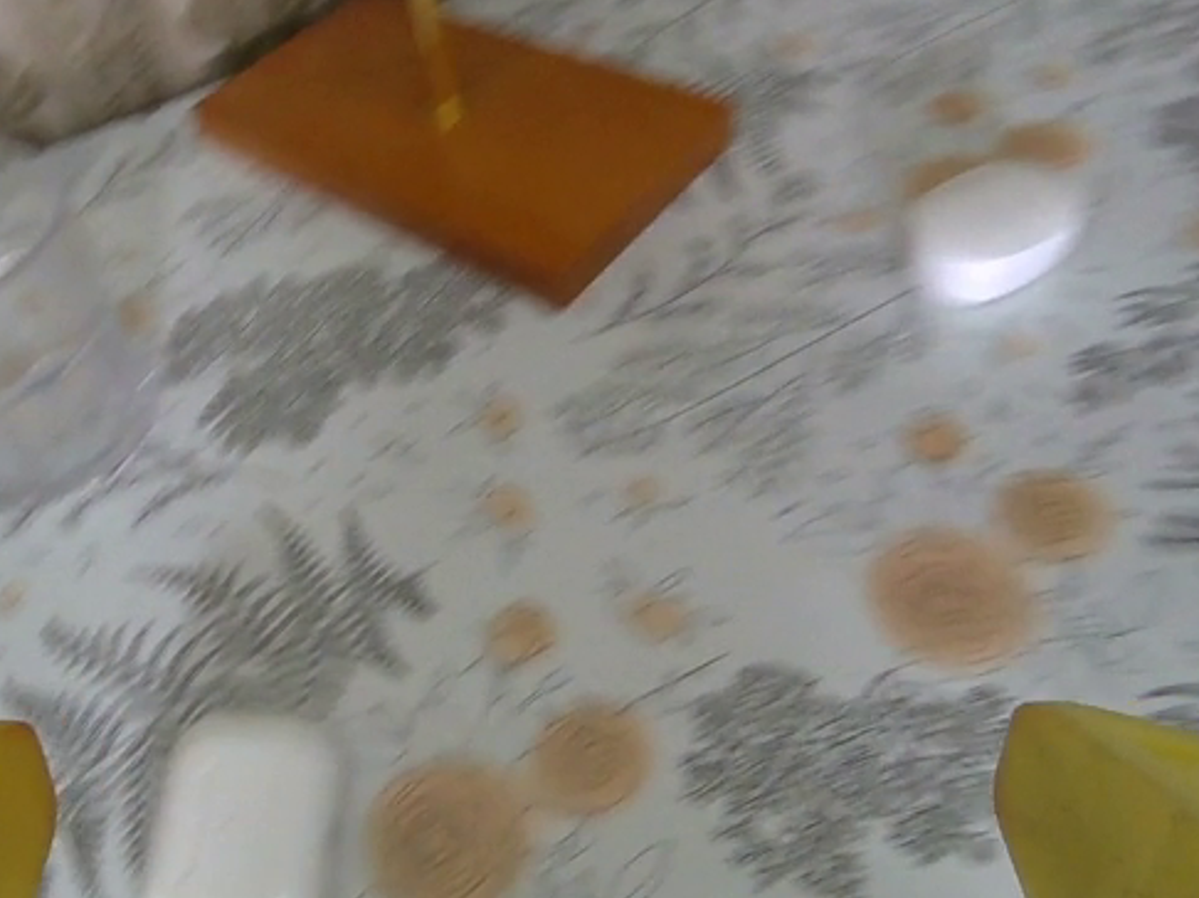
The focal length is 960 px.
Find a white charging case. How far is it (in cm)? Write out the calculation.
Pixel: (240, 842)
Endpoints: (152, 833), (332, 863)
Apparent size = √((332 − 152)² + (863 − 833)²) = 182 px
Actual size ≈ 4.3 cm
Distance = focal length × actual size ÷ apparent size = 960 × 4.3 ÷ 182 = 22.7 cm
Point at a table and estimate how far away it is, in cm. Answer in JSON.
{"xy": [743, 558], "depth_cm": 27.4}
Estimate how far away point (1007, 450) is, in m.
0.285
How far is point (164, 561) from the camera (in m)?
0.300
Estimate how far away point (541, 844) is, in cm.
23.2
